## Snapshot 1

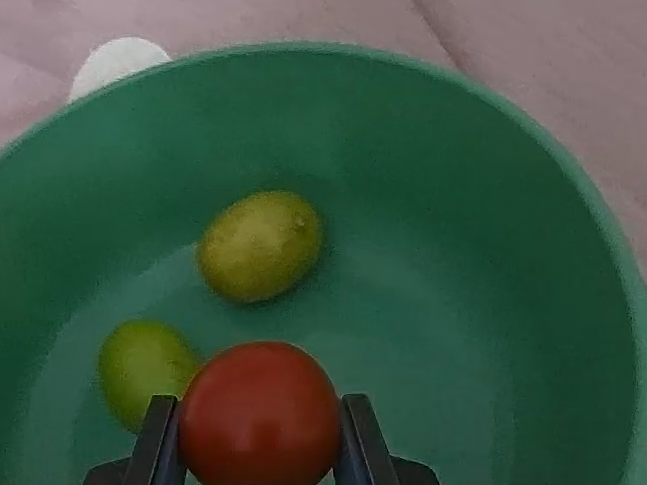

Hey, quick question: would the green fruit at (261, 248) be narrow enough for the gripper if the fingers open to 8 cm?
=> yes
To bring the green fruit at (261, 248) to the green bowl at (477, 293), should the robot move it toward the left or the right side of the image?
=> right
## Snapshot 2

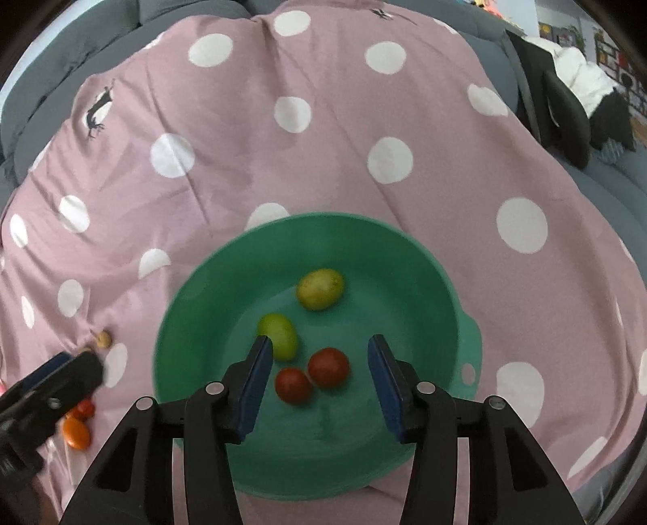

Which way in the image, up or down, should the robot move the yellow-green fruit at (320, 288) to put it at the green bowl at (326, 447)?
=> down
